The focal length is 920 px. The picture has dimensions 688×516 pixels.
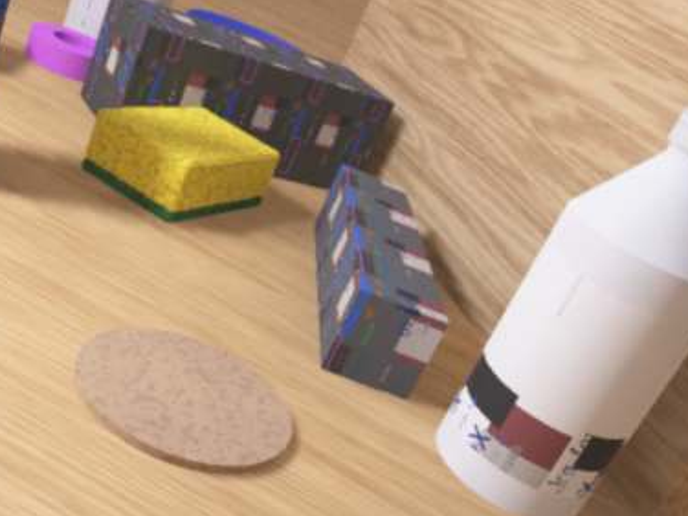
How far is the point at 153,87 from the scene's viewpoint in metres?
0.570

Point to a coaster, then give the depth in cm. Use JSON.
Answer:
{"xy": [182, 401], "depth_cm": 33.7}

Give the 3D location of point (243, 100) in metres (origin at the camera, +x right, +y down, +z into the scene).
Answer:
(-0.066, -0.101, 0.604)

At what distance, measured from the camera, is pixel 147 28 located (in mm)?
550

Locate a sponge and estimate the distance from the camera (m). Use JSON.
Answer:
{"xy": [178, 160], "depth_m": 0.483}

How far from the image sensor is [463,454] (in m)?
0.382

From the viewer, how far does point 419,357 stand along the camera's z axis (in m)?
0.416

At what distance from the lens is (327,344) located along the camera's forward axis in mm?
422

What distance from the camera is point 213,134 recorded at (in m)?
0.544

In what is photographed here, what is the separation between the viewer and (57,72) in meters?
0.648

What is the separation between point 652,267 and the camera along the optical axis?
33.7 cm
